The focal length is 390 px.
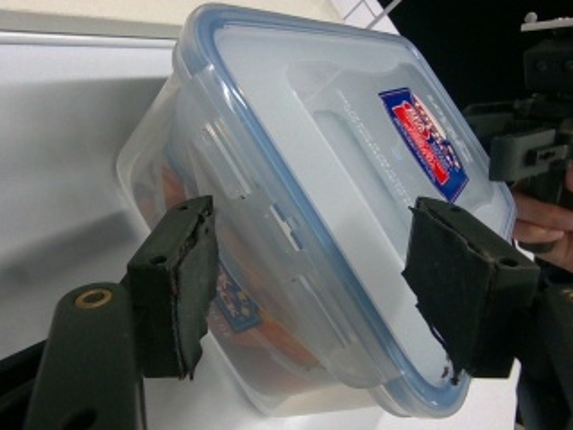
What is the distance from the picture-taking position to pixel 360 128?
0.440 ft

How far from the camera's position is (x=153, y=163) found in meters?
0.115

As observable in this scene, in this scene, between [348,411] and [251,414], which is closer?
[251,414]

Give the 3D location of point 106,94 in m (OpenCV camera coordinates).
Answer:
(-0.072, -0.049, 0.154)

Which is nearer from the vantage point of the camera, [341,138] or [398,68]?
[341,138]

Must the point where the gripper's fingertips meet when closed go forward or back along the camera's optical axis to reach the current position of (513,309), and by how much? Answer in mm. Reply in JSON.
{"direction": "back", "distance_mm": 42}

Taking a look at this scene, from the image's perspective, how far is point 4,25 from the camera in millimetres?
131

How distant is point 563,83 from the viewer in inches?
10.29

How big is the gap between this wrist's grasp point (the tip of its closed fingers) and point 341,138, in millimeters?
29

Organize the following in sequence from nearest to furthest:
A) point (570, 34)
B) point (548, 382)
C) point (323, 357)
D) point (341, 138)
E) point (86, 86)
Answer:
point (548, 382) < point (323, 357) < point (341, 138) < point (86, 86) < point (570, 34)

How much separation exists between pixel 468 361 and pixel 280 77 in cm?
8.5

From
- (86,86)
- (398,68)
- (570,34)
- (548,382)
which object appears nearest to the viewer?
(548,382)

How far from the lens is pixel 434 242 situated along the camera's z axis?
87 millimetres

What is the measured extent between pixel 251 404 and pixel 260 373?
0.017m

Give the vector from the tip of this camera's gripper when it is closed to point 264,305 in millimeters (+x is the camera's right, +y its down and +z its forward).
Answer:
(-14, 24, 0)

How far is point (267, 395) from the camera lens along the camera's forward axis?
134 millimetres

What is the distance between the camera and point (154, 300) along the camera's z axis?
67 mm

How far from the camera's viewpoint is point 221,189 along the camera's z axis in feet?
0.292

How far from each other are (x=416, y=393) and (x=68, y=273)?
0.103 metres

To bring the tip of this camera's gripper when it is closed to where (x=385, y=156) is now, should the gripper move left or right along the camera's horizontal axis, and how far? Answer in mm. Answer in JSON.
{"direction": "right", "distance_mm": 28}

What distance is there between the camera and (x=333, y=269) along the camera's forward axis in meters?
0.093

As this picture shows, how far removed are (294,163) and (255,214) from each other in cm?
1.6

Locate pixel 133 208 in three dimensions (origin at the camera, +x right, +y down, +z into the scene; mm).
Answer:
(-56, -2, 140)

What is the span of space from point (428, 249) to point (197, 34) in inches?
2.92

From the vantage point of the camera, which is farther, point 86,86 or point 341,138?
point 86,86

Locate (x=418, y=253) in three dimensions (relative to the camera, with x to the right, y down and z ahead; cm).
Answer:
(3.1, 0.9, 9.2)

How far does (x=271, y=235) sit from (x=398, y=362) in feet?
0.140
